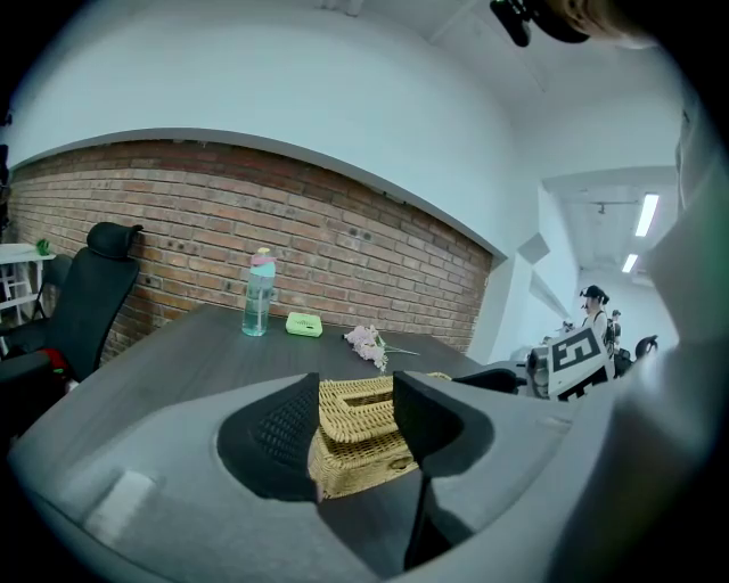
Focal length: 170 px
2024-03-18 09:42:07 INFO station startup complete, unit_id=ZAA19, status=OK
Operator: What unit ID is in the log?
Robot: The unit ID in the log is ZAA19.
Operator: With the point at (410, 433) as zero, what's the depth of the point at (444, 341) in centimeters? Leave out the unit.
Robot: 102.8
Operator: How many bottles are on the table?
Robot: There is one bottle on the table.
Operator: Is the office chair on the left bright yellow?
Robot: No, the office chair on the left is black.
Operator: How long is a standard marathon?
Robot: About 42.2 kilometres
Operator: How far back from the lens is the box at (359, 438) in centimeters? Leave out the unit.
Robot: 15.2
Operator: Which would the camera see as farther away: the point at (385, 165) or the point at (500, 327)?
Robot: point at (500, 327)
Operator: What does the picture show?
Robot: A gripper is at a woven basket on a dark table that also holds a bottle, a small green object and flowers, with a brick wall behind.
